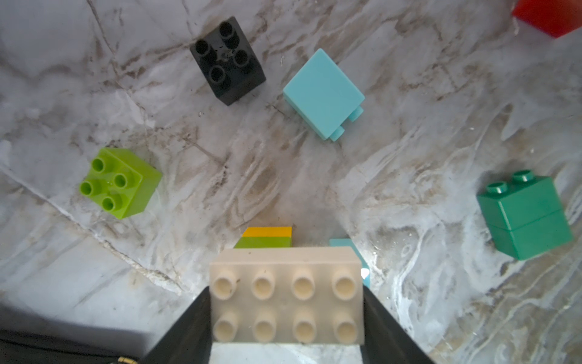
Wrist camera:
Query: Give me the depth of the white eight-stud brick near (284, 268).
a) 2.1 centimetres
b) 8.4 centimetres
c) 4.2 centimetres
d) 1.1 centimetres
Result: b
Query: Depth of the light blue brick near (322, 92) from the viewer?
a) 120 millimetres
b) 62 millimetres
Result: a
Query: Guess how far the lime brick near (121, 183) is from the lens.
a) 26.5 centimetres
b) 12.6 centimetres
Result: b
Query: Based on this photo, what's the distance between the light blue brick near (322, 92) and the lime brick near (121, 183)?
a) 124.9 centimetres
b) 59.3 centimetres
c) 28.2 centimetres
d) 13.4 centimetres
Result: d
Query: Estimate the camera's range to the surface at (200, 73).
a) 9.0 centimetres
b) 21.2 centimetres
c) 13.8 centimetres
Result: c
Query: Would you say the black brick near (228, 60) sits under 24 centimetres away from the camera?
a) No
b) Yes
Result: b
